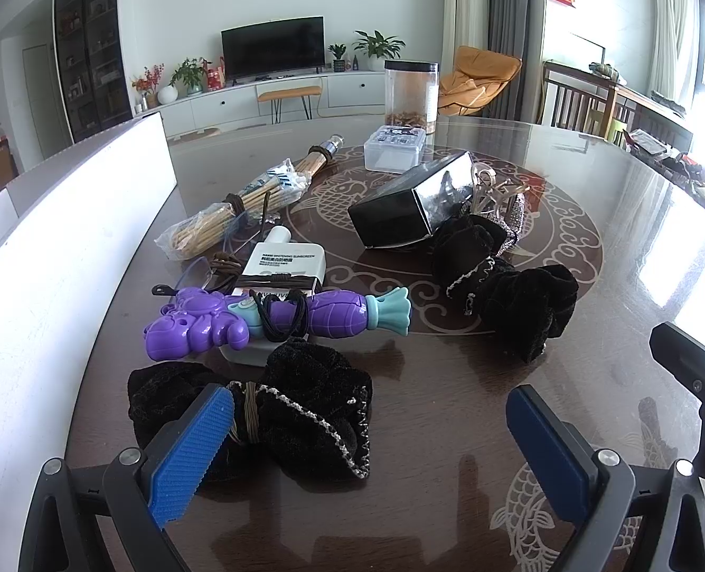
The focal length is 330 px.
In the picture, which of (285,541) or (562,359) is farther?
(562,359)

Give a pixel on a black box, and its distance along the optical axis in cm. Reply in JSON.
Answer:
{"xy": [407, 208], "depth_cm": 19.2}

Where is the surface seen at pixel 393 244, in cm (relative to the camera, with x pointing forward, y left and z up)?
(21.6, -2.7, 2.8)

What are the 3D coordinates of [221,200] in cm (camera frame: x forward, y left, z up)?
(31.6, 13.9, 9.1)

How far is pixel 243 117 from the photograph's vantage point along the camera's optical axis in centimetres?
245.7

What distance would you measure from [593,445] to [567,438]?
0.086 meters

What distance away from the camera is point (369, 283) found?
209 millimetres

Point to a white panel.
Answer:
(59, 245)

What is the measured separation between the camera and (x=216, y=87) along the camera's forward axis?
2.320m

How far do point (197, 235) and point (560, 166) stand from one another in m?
0.481

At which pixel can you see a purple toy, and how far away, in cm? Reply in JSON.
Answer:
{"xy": [338, 314], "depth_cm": 14.5}

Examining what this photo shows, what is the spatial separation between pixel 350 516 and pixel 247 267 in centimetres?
15.1

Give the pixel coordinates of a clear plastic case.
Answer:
[394, 150]

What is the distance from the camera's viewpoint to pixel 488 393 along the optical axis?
146 millimetres

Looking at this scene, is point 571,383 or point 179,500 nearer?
point 179,500

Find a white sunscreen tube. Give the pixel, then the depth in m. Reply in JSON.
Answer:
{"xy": [283, 266], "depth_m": 0.199}

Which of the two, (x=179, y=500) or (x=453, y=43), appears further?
(x=453, y=43)

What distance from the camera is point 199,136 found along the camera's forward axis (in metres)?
2.361

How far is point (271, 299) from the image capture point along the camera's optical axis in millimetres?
148

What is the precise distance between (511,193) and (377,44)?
2.926 meters

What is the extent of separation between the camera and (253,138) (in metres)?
0.488

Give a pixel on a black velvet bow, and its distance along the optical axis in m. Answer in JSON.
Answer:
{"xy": [270, 414], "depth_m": 0.111}

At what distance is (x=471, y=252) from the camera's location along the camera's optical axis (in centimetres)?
17.0
